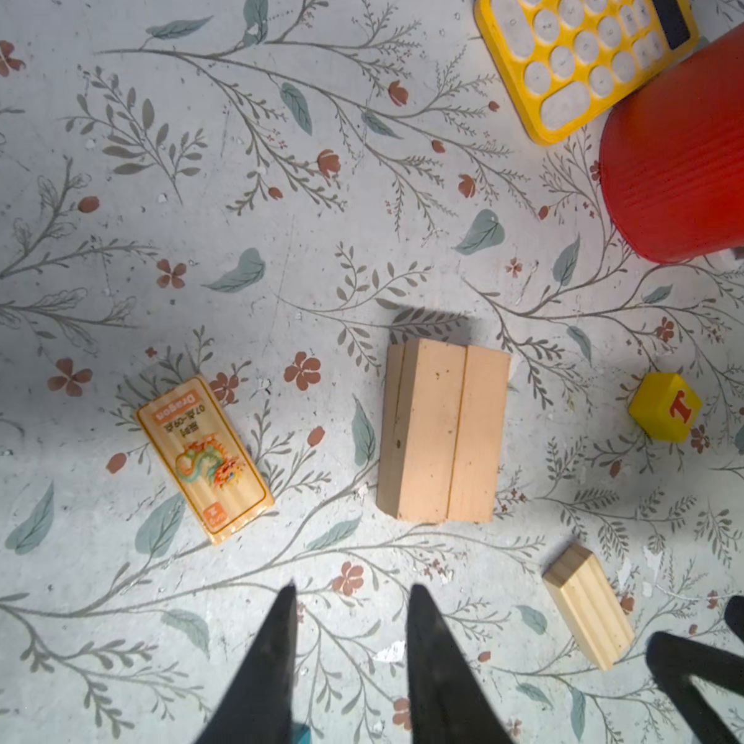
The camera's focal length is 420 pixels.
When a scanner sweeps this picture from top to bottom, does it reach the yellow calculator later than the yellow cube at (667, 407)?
no

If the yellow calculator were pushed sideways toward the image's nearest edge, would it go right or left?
right

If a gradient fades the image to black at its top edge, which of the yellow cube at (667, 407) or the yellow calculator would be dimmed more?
the yellow calculator

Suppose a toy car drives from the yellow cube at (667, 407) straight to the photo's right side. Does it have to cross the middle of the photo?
no

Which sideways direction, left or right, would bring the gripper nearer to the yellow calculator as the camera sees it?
right

